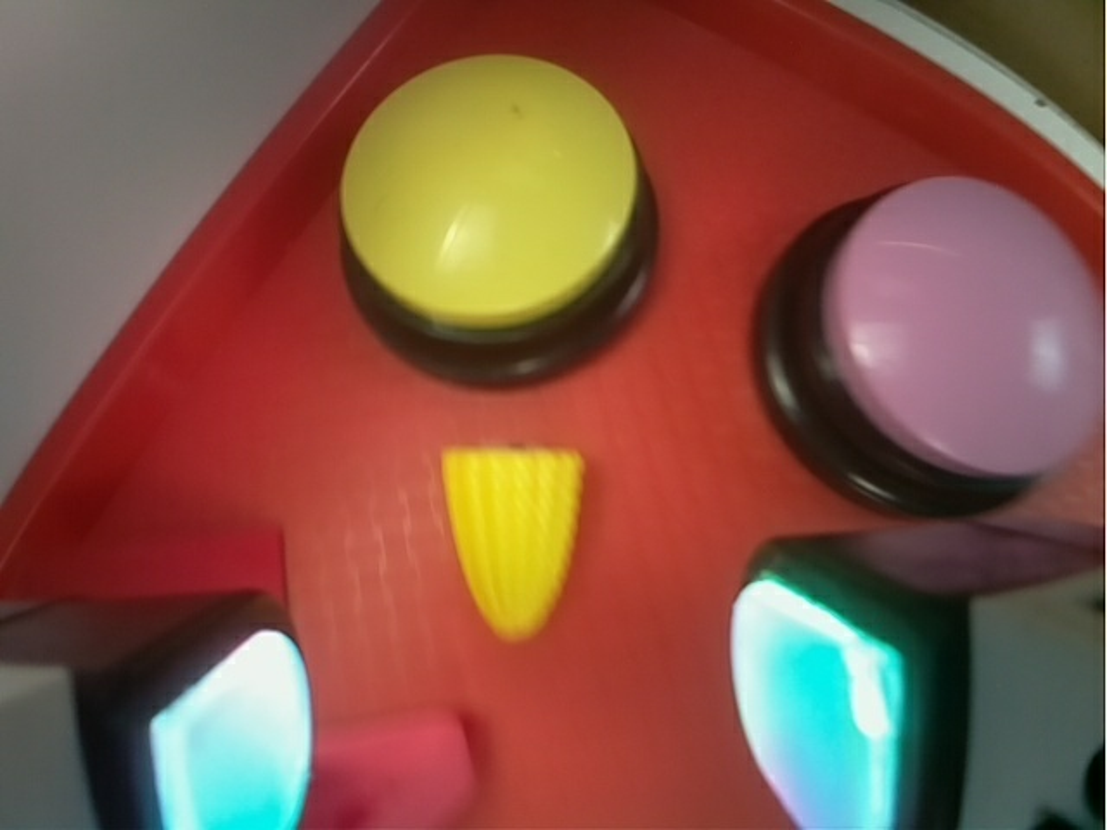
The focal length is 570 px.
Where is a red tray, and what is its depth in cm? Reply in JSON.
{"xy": [244, 405], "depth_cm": 16.1}
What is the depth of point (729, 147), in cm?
17.0
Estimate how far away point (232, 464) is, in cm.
15.7
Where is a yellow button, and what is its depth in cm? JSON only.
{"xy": [490, 177], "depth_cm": 13.0}
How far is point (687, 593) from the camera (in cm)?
14.5
